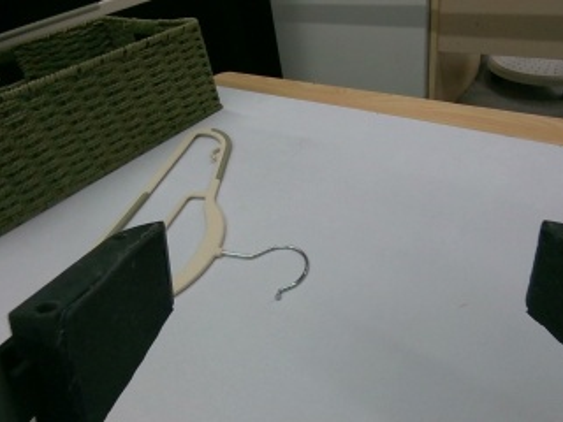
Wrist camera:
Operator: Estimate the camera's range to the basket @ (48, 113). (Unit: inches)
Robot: 16.0 inches.
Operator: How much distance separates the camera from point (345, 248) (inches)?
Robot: 11.8 inches.
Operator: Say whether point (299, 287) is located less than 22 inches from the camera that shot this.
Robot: Yes.
